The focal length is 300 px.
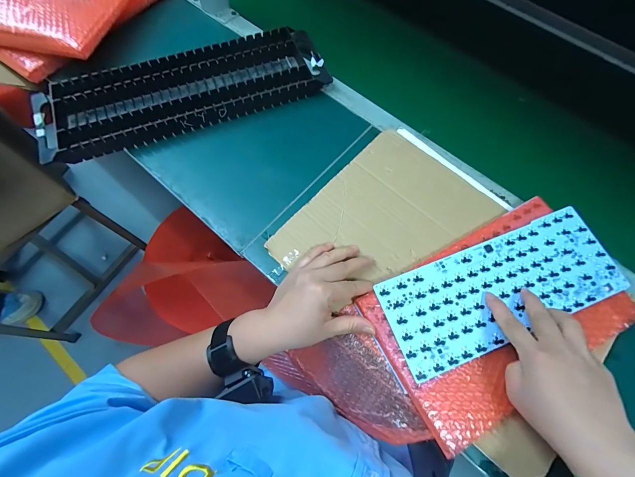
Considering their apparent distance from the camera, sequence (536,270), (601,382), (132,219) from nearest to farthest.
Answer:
(601,382)
(536,270)
(132,219)

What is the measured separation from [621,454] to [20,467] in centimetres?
42.7

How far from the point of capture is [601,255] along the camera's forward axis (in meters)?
0.40

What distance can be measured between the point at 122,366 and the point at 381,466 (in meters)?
0.31

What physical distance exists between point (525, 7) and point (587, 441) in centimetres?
80.9

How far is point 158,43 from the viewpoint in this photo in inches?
22.35

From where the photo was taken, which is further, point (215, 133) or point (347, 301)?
point (215, 133)

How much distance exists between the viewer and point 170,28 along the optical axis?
57.9 centimetres

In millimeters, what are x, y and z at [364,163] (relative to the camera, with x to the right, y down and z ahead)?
(72, -115, 462)

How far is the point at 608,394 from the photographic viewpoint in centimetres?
26.8

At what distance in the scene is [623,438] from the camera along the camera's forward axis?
25.0 centimetres

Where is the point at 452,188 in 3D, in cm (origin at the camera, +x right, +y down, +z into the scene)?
(20.7, -7.6, 45.8)

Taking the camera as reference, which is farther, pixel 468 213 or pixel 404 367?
pixel 468 213

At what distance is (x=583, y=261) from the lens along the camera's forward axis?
0.40 meters

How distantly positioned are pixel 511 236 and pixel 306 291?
0.29 meters

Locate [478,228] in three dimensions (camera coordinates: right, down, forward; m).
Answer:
(0.227, -0.014, 0.421)

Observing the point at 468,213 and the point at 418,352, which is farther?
the point at 468,213

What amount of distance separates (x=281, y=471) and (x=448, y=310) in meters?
0.26

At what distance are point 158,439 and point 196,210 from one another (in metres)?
0.29

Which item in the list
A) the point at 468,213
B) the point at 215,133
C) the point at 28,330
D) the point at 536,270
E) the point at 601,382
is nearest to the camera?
the point at 601,382

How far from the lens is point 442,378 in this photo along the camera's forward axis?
0.34 metres

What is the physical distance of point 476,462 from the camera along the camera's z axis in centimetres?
33.0

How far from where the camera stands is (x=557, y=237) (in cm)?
40.6
